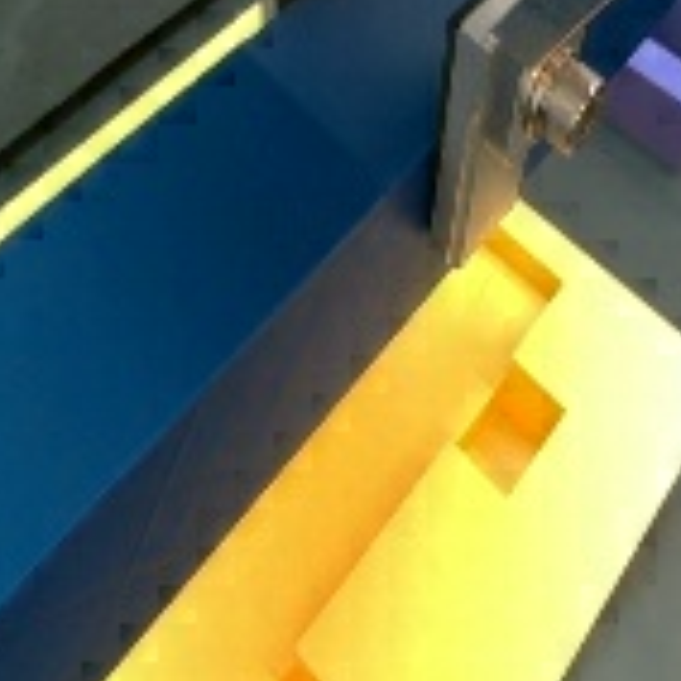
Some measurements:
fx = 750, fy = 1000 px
In this image, the depth of the spot at pixel (7, 112) is roughly 0.364 meters.
The spot at pixel (218, 381) is at a depth of 0.103 meters.
The spot at pixel (448, 645) appears at a camera distance of 0.214 meters.
The camera is separated from the spot at pixel (227, 472) by 0.118 meters.
As far as I can tell, the spot at pixel (122, 386) is 0.101 meters from the camera.
The camera is separated from the spot at pixel (635, 131) by 0.376 meters.
From the lens, the spot at pixel (525, 501) is about 0.233 meters away.
